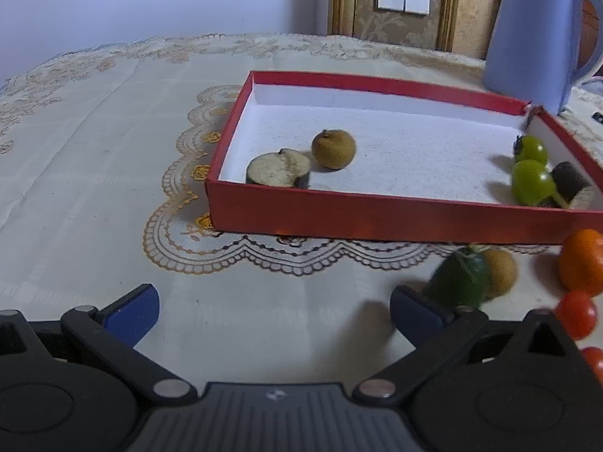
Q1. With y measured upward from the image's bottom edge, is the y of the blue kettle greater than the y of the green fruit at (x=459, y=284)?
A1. yes

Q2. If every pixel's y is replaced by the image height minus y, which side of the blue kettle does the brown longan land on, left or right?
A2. left

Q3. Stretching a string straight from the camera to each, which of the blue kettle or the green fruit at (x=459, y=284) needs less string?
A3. the green fruit

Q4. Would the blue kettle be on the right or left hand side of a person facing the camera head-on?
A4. left

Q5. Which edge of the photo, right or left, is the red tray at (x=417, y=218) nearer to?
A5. right

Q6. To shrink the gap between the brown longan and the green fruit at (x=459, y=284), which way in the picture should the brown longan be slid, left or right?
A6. right

